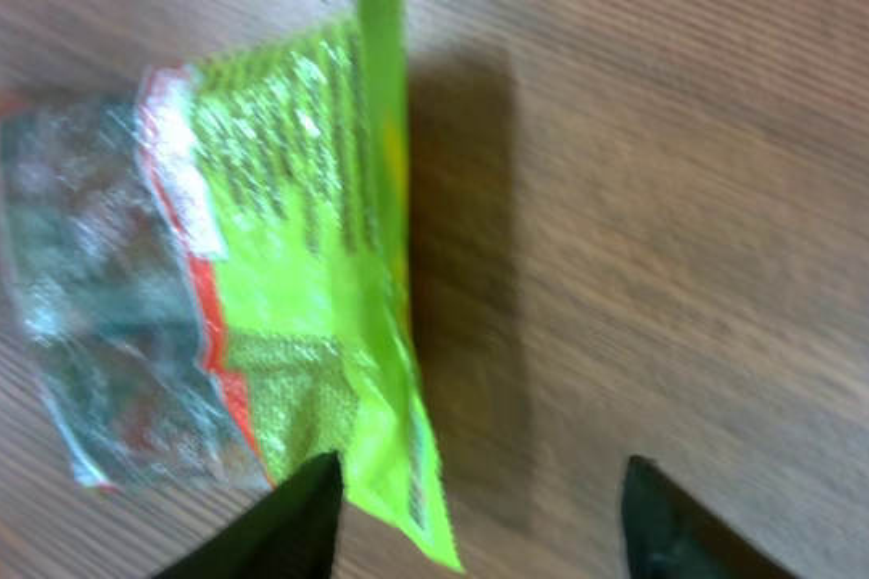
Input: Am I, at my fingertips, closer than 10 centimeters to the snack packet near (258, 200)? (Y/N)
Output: Y
